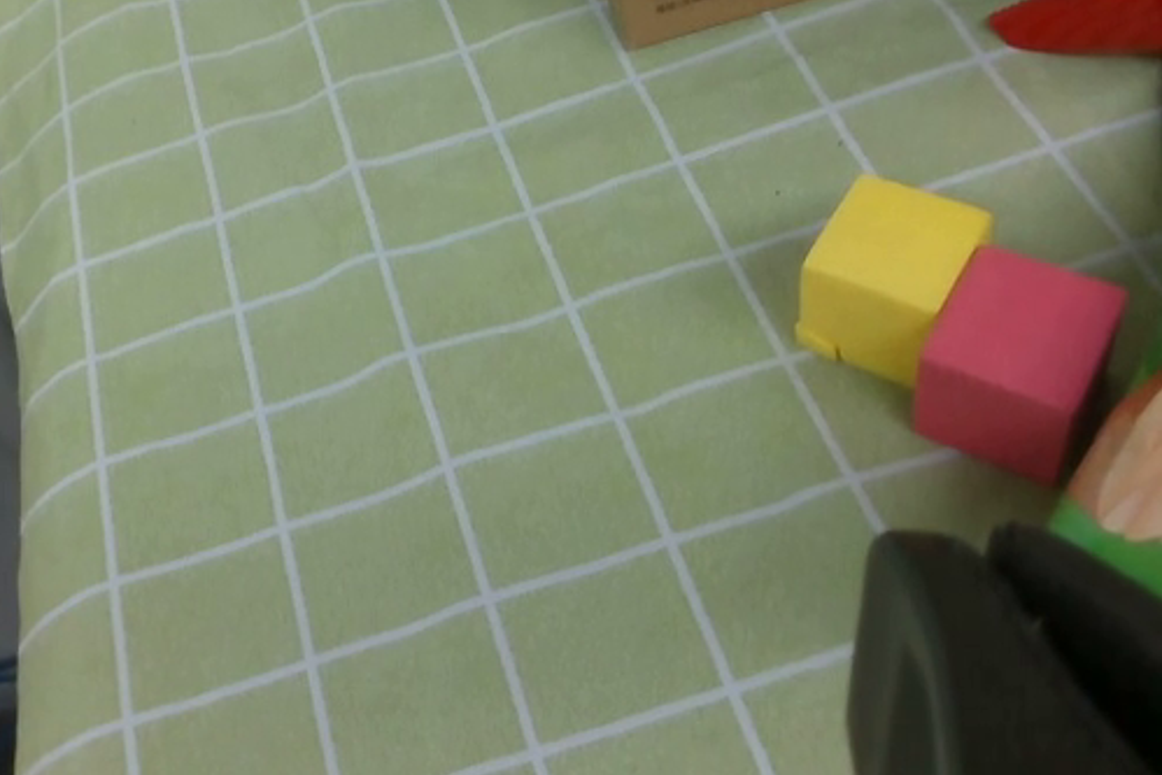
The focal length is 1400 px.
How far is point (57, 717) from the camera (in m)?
0.362
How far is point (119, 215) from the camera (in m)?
0.468
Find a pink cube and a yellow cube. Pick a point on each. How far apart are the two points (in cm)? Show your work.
Pink cube: at (1014, 357), depth ≈ 33.0 cm
Yellow cube: at (883, 264), depth ≈ 35.4 cm
Difference in the image plane ≈ 3.1 cm
Depth difference = 35.4 − 33.0 = 2.4 cm
Straight-line distance = √(difference in the image plane² + depth difference²) = √(3.1² + 2.4²) = 3.9 cm
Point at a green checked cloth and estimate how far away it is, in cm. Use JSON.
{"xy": [450, 492], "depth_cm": 37.7}
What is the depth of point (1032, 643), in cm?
9.1
